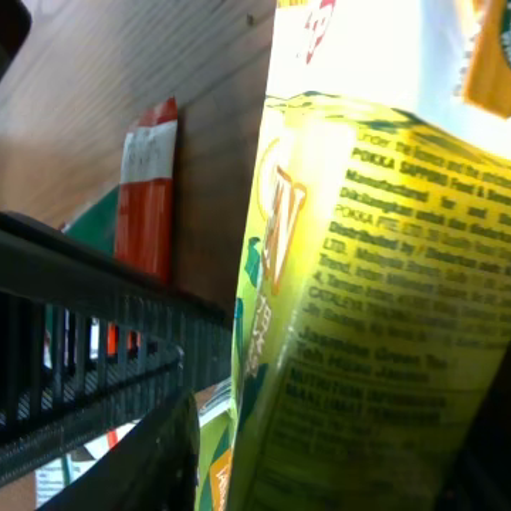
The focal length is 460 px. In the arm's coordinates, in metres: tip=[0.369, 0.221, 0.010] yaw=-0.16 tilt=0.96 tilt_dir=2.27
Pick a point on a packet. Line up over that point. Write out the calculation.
Packet: pixel (449, 101)
Spot straight below the gripper: (367, 408)
Gap right in the image ≈ 0.046 m
Gap up in the image ≈ 0.048 m
Image right, in the arm's axes = (cos(yaw), sin(yaw)) = (cos(-0.16), sin(-0.16)) = (0.987, -0.159)
Image up, in the arm's axes = (-sin(yaw), cos(yaw)) = (0.159, 0.987)
Move = gap right × image right + gap up × image up = 0.046 × (0.987, -0.159) + 0.048 × (0.159, 0.987) = (0.053, 0.040) m
Target = tip + move = (0.369, 0.221) + (0.053, 0.040) = (0.422, 0.261) m
Distance to move = √(0.053² + 0.040²) = 0.066 m
Lined up to begin with (within 0.02 m)? 0.066 ≥ 0.02, so no
